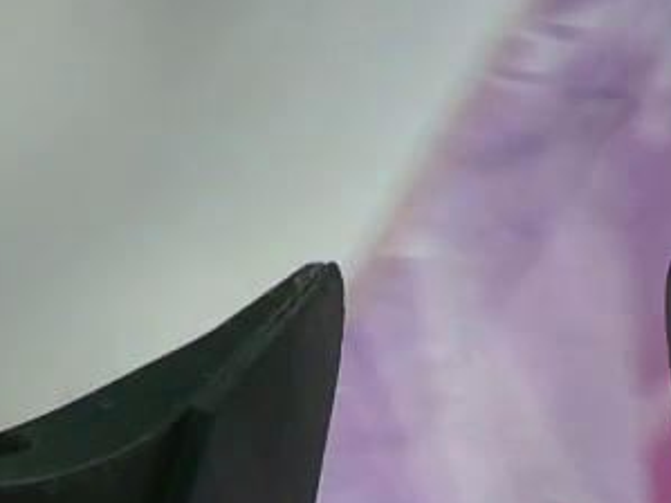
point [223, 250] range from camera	305mm
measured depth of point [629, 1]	287mm
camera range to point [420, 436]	328mm
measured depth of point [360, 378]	320mm
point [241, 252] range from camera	305mm
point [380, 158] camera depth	299mm
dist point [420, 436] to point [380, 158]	105mm
